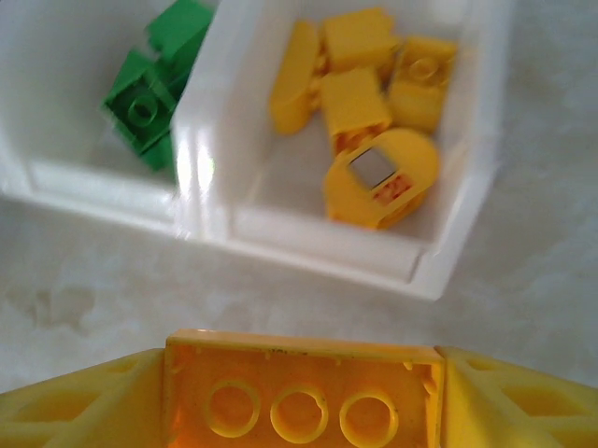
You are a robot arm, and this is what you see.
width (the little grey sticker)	17 mm.
